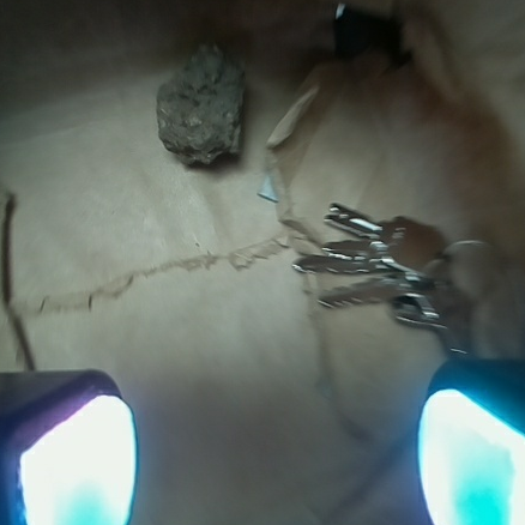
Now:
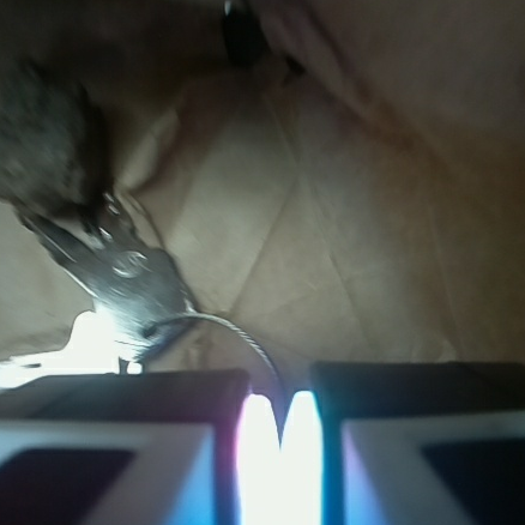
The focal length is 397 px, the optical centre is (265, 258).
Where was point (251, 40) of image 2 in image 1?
[357, 38]
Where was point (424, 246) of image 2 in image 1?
[486, 201]
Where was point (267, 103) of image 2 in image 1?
[366, 89]
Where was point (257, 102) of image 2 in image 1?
[358, 87]
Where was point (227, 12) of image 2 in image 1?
[337, 16]
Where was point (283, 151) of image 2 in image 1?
[377, 126]
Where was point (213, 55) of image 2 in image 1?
[325, 48]
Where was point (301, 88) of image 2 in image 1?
[395, 78]
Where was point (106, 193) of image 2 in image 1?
[242, 151]
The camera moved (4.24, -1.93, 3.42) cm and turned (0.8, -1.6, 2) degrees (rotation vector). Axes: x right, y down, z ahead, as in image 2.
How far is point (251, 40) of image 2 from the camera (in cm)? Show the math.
Same point in image 1: (357, 38)
Lens distortion: too large to triangulate
Depth ≈ 12.1 cm
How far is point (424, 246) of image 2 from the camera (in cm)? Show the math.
Same point in image 1: (486, 201)
Lens distortion: too large to triangulate
Depth ≈ 11.2 cm
